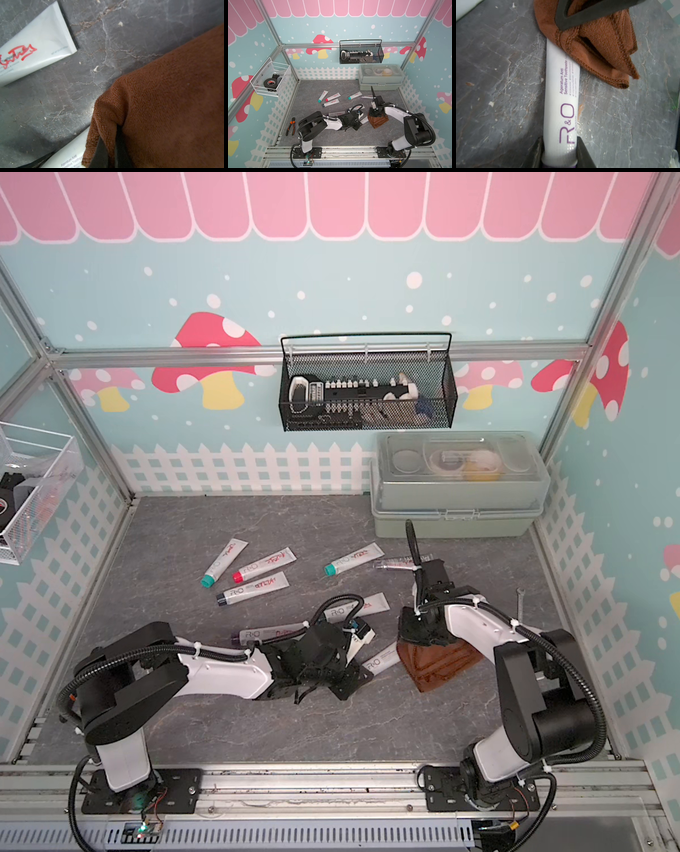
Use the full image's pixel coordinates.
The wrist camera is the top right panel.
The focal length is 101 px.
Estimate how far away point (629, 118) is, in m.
0.146
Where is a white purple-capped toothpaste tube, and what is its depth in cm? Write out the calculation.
Position in the image: (561, 94)
Edge pixels: (559, 167), (563, 52)
Size in pixels = sqrt((563 - 559)**2 + (167 - 52)**2) = 115 px
Actual size ~ 10.1 cm
Depth = focal length * actual size / size in pixels = 101 * 10.1 / 115 = 8.9 cm
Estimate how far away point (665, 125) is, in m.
0.170
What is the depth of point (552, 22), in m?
0.120
